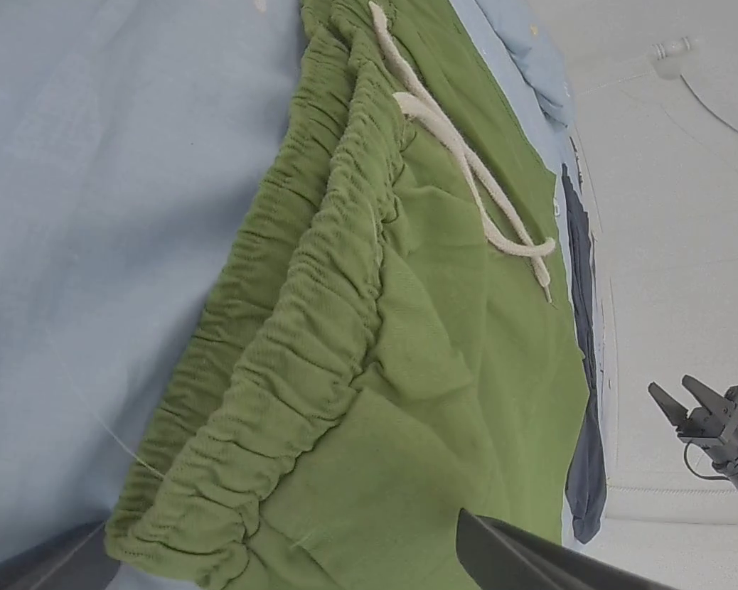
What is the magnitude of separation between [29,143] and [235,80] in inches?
2.85

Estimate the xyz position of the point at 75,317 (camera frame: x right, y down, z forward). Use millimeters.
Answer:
(-64, 3, 64)

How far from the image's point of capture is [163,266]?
84mm

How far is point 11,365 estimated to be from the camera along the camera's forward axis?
0.051 m

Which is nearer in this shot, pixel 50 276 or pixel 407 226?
pixel 50 276

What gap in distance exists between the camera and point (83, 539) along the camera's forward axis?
5.0cm

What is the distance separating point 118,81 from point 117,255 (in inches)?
2.00

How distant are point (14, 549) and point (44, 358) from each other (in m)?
0.043

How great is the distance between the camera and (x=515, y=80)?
60.9cm

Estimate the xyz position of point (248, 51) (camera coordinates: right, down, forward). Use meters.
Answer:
(-0.040, -0.092, 0.120)

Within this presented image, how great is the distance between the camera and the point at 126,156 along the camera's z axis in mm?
79

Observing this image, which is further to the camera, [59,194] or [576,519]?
[576,519]

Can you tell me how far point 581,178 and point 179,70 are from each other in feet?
4.136

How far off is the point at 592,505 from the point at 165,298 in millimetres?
723

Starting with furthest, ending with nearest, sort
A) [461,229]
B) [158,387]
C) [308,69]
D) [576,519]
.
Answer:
[576,519]
[461,229]
[308,69]
[158,387]

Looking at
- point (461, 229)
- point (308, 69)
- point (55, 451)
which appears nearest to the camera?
point (55, 451)

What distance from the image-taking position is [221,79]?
4.24 inches

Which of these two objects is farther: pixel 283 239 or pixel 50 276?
pixel 283 239

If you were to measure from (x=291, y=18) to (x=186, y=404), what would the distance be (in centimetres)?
16.7

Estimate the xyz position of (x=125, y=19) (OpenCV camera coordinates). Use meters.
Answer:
(-0.067, -0.086, 0.081)

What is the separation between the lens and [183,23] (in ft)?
0.323

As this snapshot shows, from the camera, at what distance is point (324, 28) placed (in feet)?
0.453

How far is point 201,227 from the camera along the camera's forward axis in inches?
3.72
